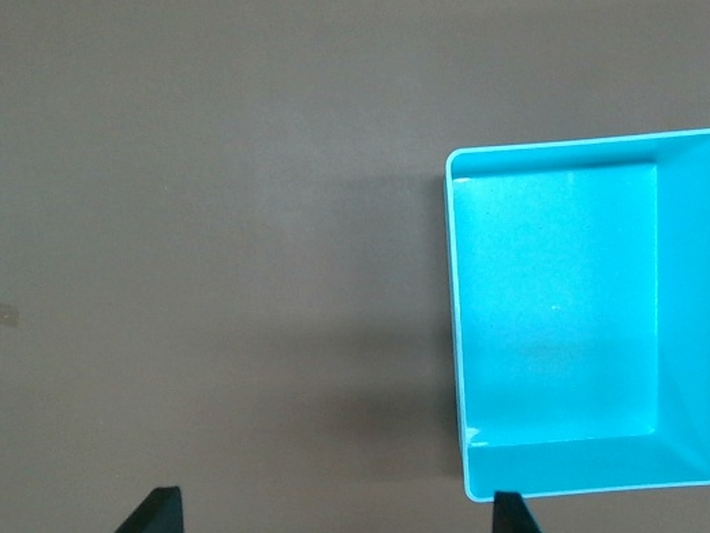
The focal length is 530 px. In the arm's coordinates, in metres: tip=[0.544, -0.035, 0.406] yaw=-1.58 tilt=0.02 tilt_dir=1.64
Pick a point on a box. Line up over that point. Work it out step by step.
Box: pixel (557, 310)
Going straight down, the gripper lands at: (370, 323)
Gap right in the picture ≈ 0.199 m
Gap up in the picture ≈ 0.012 m
Picture right, in the arm's axes = (cos(yaw), sin(yaw)) = (cos(-1.58), sin(-1.58)) = (-0.009, -1.000)
Picture up, in the arm's axes = (-sin(yaw), cos(yaw)) = (1.000, -0.009)
Move = gap right × picture right + gap up × picture up = 0.199 × (-0.009, -1.000) + 0.012 × (1.000, -0.009) = (0.010, -0.199) m
Goal = tip + move = (0.544, -0.035) + (0.010, -0.199) = (0.554, -0.234) m
Length of the move = √(0.010² + (-0.199)²) = 0.199 m
Lined up before the move (within 0.02 m)? 0.199 ≥ 0.02, so no
